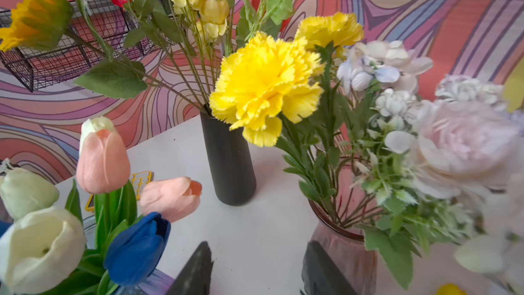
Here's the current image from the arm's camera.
(1) Suppose the big yellow marigold at 338,28 stays put and the gripper edges right from the camera's view. Does the gap between them shrink?
Solution: yes
(2) Cutting the photo along a vertical line between the big yellow marigold at 338,28 and the pale pink bloom at 169,197, which half, left or right, would the pale pink bloom at 169,197 end up in?
Solution: left
(3) If this photo were mirrored left to right, would the pale pink bloom at 169,197 end up on the left half?
Solution: no
